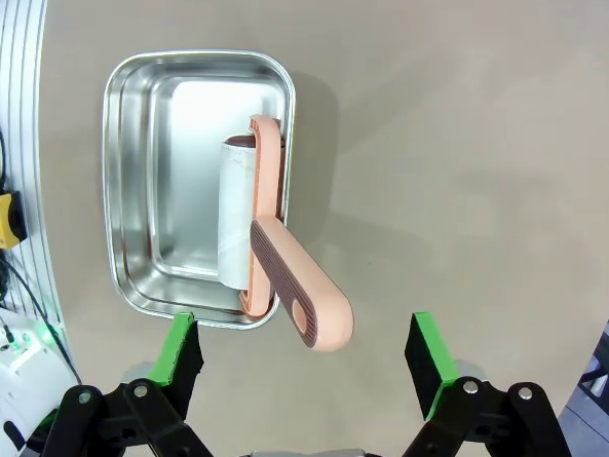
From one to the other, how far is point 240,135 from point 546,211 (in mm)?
259

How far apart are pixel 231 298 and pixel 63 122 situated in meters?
0.216

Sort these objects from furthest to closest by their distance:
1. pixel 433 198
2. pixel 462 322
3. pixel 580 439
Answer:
1. pixel 580 439
2. pixel 462 322
3. pixel 433 198

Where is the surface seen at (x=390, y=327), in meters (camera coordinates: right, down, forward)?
(0.075, 0.086, 0.314)

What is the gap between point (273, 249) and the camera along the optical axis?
0.180 m

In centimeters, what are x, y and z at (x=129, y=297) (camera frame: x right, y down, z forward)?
(-13.1, 5.2, 25.7)

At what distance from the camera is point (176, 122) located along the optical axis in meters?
0.269

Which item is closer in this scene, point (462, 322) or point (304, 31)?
point (304, 31)

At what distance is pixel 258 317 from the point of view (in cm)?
25.5

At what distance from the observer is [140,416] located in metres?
0.079

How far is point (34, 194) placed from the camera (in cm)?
45.6

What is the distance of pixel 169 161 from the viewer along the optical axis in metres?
0.279

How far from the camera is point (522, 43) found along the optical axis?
23.1cm

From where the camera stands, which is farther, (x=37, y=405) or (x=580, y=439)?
(x=580, y=439)

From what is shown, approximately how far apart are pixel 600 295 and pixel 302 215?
31.4 cm

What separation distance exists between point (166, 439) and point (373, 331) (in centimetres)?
26.3

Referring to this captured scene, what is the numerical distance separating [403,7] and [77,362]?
47.7 cm

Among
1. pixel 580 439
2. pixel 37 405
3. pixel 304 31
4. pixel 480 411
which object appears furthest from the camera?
pixel 580 439

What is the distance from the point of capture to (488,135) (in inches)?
10.11

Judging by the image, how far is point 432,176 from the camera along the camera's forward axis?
0.270 m

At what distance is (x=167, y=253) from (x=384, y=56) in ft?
0.763

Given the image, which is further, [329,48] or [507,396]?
[329,48]

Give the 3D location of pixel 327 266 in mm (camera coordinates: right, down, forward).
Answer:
(18, 31, 299)
